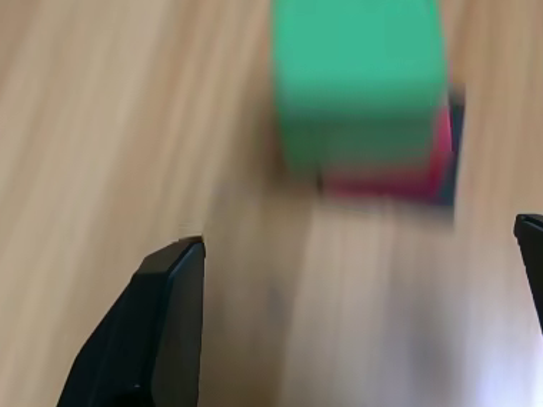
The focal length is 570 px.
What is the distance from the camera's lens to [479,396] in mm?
177

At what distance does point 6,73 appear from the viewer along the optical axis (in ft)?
0.798

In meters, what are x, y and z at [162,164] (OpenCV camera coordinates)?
(-0.042, -0.015, 0.220)

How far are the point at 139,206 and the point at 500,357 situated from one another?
13.8 cm

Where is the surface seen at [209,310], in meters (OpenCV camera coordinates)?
(-0.022, 0.037, 0.196)

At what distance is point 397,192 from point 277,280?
0.054 meters

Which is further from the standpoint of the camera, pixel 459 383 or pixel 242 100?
pixel 242 100

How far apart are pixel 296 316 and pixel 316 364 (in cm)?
1.8

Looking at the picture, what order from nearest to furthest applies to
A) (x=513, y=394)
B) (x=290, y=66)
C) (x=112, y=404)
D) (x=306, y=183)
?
(x=112, y=404)
(x=290, y=66)
(x=513, y=394)
(x=306, y=183)

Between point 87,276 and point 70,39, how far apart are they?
107mm

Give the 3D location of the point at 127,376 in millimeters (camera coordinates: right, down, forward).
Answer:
(-20, 24, 77)

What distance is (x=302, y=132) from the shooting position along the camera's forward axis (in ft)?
0.531

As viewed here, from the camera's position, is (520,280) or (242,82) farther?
(242,82)

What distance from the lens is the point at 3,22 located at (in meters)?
0.254

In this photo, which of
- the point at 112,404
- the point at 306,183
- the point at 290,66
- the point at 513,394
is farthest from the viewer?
the point at 306,183

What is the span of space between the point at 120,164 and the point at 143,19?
0.069 m

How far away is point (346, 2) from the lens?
0.493ft

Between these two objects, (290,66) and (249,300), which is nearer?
(290,66)

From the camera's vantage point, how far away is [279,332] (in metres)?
0.191

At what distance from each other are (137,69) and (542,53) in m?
0.163

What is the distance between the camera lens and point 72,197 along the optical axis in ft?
0.716

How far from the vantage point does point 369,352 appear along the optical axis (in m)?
0.186

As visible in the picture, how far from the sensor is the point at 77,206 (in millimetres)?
217
